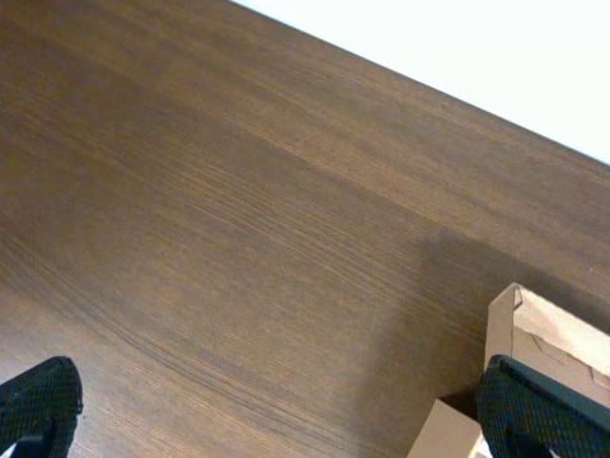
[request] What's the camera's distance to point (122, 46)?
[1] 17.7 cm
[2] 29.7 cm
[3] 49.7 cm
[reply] 3
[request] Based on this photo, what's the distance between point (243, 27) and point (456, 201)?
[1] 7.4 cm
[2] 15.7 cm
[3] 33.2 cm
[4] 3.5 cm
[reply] 3
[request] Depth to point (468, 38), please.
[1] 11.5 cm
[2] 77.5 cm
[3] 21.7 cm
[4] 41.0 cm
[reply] 4
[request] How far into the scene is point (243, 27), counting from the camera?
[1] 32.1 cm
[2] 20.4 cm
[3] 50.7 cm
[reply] 3
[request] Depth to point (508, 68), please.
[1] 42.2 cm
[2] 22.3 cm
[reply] 1
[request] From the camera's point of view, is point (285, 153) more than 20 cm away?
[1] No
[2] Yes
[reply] 2
